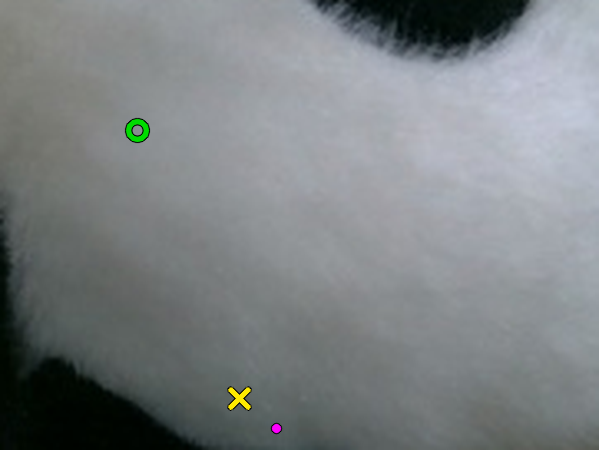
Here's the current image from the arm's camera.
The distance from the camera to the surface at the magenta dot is 0.073m.
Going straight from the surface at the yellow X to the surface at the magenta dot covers 0.005m.
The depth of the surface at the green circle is 0.069m.
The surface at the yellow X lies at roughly 0.072m from the camera.
